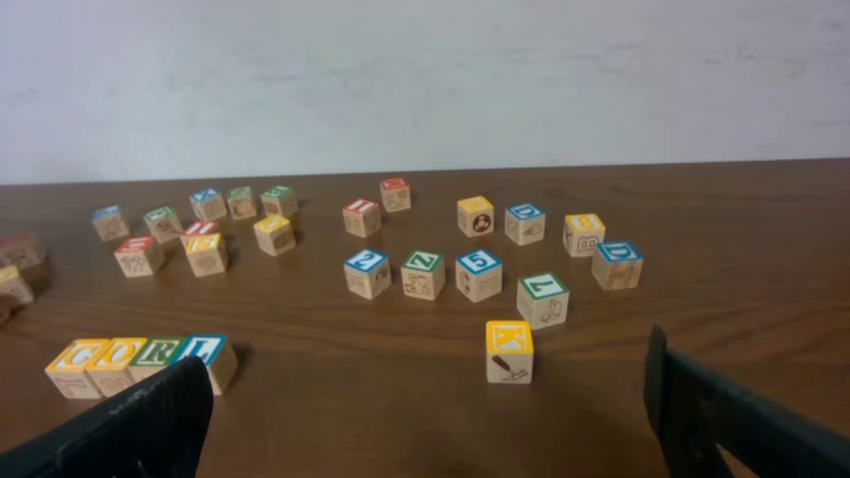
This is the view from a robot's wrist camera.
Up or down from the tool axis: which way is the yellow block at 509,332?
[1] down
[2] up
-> 1
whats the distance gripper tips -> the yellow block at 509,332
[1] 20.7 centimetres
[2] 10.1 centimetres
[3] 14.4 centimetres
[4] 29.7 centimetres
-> 1
